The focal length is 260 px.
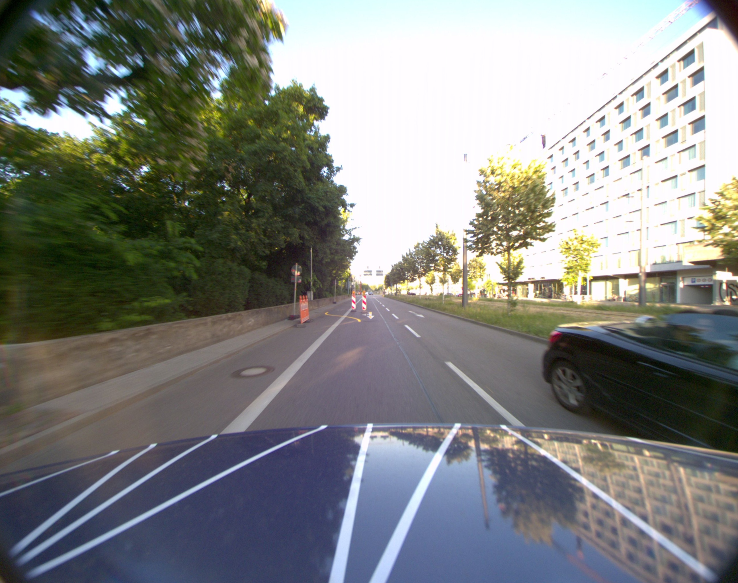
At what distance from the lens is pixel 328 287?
106 ft

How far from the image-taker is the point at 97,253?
5.43 m

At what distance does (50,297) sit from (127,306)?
1177 millimetres

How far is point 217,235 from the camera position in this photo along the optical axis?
1185 centimetres

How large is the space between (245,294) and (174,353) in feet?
20.6

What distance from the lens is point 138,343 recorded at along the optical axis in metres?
4.88

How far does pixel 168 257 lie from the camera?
7.94 meters

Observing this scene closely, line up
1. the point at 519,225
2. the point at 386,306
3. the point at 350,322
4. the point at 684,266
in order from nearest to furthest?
1. the point at 519,225
2. the point at 350,322
3. the point at 386,306
4. the point at 684,266

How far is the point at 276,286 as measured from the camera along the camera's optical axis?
16.0 m

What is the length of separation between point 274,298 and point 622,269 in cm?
4944

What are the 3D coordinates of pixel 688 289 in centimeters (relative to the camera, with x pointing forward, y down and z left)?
(3344, -66, -4110)

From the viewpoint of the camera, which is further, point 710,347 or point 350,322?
point 350,322

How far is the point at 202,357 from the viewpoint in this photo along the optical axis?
21.1 feet

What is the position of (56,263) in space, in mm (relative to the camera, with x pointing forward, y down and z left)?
(4691, -553, 5683)

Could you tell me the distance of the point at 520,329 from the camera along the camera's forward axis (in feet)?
29.4

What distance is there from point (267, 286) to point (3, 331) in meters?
10.5

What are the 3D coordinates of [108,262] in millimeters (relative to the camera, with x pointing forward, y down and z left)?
(5271, -658, 5323)

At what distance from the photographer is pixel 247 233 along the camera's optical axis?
38.9 ft

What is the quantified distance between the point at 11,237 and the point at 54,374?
2.70 m

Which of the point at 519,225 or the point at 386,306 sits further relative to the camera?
the point at 386,306

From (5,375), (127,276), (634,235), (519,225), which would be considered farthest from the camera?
(634,235)

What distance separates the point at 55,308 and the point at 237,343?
4.06m

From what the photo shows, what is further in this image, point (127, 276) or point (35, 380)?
point (127, 276)
